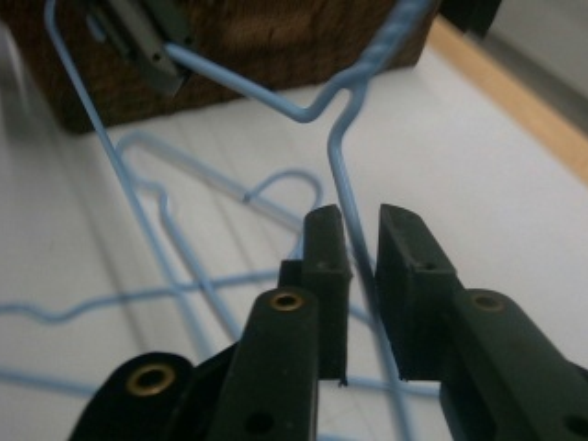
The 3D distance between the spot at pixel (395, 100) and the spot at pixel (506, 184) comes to 0.141 m.
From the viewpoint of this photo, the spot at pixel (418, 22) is 0.409 m away.
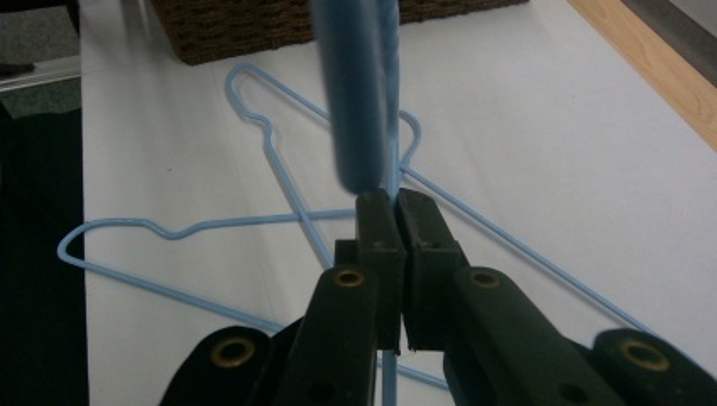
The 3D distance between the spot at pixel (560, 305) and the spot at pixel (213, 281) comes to 0.230 m.
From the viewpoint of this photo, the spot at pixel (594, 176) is 0.295 m away.
